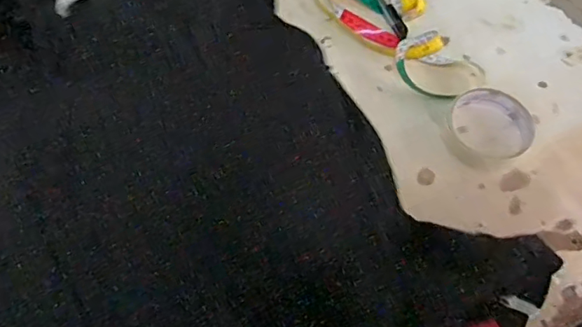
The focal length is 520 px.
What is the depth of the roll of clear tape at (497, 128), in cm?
53.0
